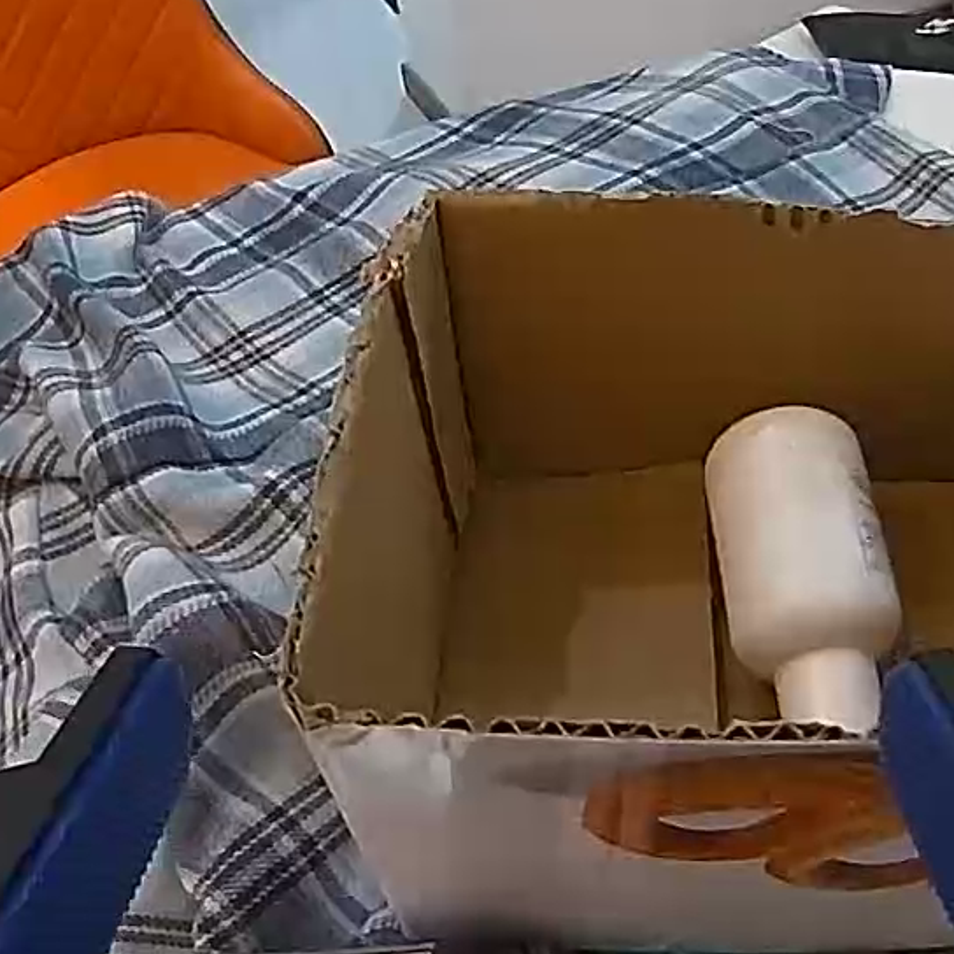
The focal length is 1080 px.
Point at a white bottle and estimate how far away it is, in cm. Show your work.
Pixel: (814, 616)
Edge pixels: (724, 585), (888, 559)
Size in the image = √((888 - 724)² + (585 - 559)²) = 166 px
Actual size ≈ 3.7 cm
Distance from the camera = focal length · actual size / size in the image = 1080 · 3.7 / 166 = 24.1 cm
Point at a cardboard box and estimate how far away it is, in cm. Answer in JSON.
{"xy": [541, 735], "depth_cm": 13.7}
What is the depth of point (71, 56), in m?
0.94
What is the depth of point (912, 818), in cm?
9.8
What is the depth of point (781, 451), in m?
0.24
